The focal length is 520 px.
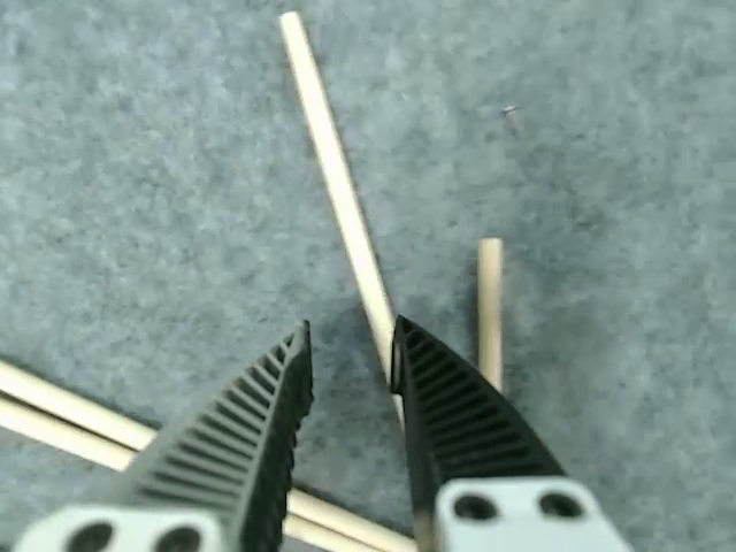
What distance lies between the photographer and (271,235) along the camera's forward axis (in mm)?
155

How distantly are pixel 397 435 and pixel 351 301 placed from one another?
0.050 meters

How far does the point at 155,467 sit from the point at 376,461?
0.343 ft

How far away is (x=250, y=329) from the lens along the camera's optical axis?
16.1cm

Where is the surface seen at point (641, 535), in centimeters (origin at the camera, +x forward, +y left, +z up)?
(20.2, -11.0, -10.2)

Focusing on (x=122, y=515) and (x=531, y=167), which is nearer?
(x=122, y=515)

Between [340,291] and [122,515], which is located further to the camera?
[340,291]

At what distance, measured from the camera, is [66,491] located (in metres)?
0.154

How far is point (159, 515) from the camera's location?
73 mm

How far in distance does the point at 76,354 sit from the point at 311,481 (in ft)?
0.275

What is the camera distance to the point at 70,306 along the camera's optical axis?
15.3cm

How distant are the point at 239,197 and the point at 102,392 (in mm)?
73

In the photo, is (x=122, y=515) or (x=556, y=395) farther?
(x=556, y=395)

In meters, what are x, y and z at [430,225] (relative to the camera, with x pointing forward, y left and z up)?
(0.166, -0.023, 0.014)

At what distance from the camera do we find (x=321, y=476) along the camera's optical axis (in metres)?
0.175

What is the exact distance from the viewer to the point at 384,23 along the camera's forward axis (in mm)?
151

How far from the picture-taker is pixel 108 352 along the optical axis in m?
0.157

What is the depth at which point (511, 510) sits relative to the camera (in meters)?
0.073

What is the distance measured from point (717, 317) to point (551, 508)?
0.473 feet

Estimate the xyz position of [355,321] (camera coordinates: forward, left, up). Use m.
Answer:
(0.165, 0.000, -0.016)

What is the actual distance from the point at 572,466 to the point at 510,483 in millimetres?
132
